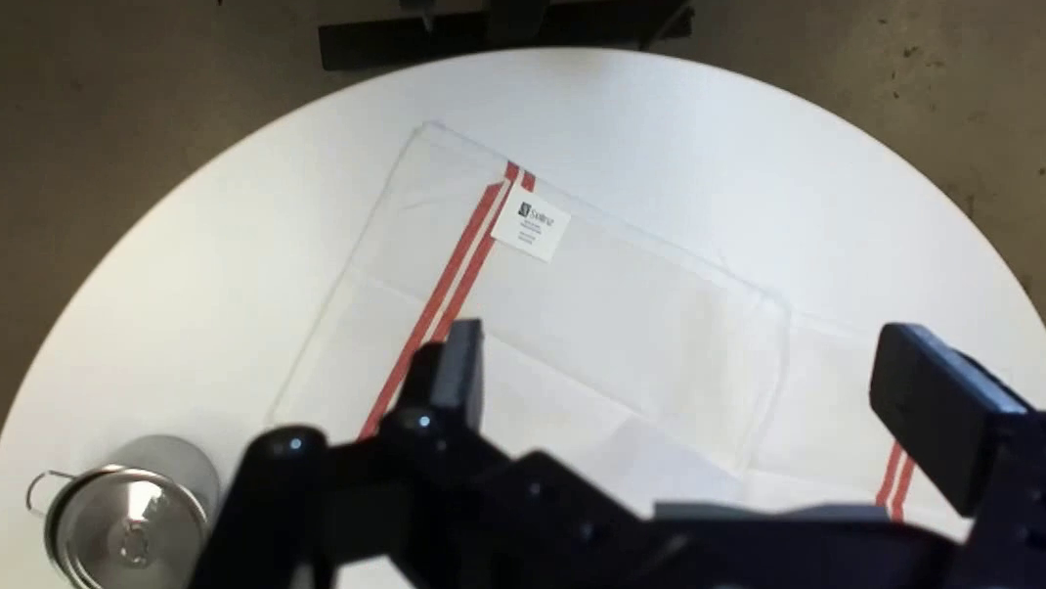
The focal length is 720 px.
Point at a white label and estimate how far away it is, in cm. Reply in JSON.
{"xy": [533, 223], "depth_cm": 55.4}
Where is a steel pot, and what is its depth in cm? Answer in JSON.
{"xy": [129, 515], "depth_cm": 48.0}
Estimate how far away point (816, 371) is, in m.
0.58
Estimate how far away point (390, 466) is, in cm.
10.9
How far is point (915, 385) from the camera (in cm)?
14.5
